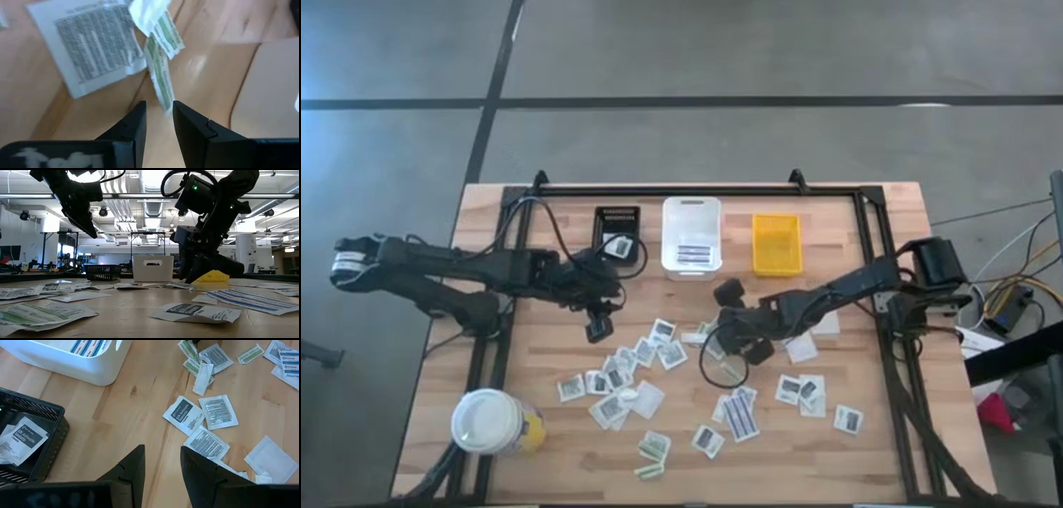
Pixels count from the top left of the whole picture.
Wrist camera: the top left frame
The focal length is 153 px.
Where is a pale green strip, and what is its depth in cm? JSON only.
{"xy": [159, 86], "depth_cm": 11.3}
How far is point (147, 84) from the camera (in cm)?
11.0
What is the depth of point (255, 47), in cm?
18.4
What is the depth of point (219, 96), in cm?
15.7
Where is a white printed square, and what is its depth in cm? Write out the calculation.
Pixel: (96, 44)
Opposite edges: (50, 53), (131, 18)
Size in pixels = sqrt((131 - 50)^2 + (53 - 18)^2) = 88 px
Actual size ≈ 4.9 cm
Depth = focal length * actual size / size in pixels = 153 * 4.9 / 88 = 8.5 cm
